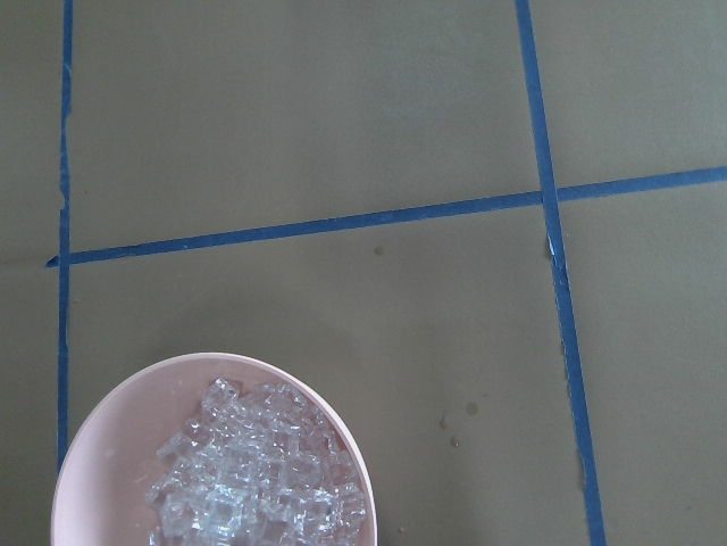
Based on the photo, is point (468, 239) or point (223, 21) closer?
point (468, 239)

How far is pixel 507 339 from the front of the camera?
1.251ft

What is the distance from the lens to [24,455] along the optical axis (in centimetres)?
43.7

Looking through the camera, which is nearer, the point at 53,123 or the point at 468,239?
the point at 468,239

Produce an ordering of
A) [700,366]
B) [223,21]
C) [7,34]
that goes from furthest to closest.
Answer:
[7,34], [223,21], [700,366]

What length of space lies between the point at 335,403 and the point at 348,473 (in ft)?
0.198

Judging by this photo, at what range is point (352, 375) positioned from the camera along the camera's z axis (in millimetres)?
397

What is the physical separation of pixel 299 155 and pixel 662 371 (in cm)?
31.4

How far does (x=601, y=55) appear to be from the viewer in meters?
0.398

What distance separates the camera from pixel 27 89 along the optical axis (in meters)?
0.488

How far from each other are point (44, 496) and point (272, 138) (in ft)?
1.143

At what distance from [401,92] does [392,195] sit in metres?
0.085

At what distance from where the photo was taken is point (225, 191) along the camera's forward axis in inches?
17.21

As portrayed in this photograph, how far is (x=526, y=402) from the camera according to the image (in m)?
0.373

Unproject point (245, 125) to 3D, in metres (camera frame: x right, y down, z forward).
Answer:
(-0.100, -0.122, 0.442)

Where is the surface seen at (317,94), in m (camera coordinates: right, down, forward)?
(-0.039, -0.146, 0.434)

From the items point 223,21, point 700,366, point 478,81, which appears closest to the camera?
point 700,366

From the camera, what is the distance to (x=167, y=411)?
37.3cm

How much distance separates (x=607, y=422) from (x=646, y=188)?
169 mm

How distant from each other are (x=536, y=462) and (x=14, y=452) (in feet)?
1.382

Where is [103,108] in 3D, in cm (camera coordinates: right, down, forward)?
(-23.4, -14.6, 47.0)

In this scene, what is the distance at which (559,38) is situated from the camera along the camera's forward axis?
0.405 meters
